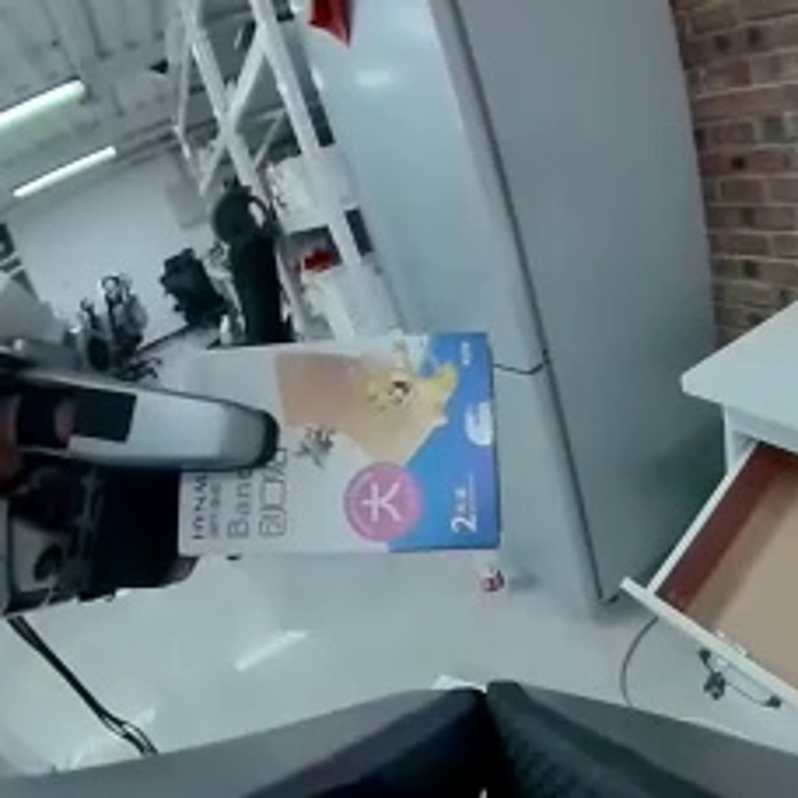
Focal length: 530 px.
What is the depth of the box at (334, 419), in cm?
21.1
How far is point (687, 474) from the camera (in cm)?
135.3
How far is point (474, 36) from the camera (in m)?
0.71
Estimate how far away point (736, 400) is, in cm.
58.3
